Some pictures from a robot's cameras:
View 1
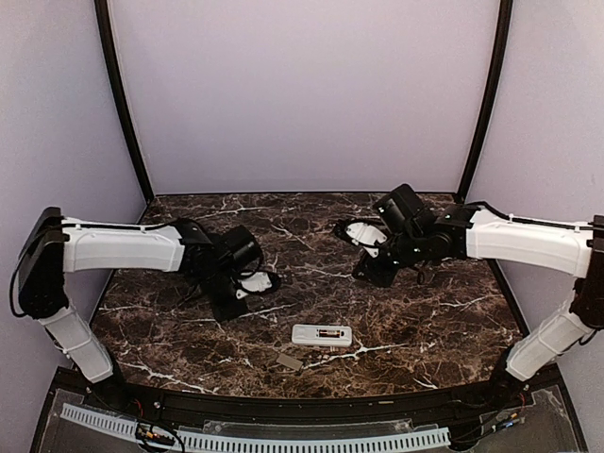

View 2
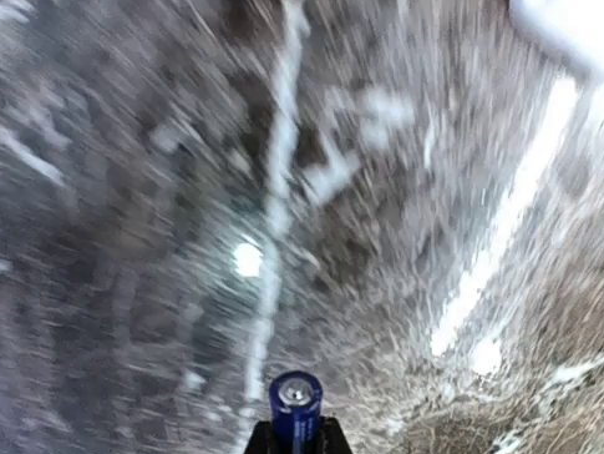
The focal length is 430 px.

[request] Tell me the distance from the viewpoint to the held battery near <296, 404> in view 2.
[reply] 7.9 cm
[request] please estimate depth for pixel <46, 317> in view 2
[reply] 16.7 cm
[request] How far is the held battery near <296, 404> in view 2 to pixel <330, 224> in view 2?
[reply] 7.0 cm
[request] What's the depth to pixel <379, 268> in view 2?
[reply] 14.0 cm
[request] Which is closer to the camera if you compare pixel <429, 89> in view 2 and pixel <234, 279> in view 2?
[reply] Pixel <429, 89> in view 2
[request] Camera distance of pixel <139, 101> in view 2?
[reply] 13.6 cm
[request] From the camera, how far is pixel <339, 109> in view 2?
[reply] 12.8 cm
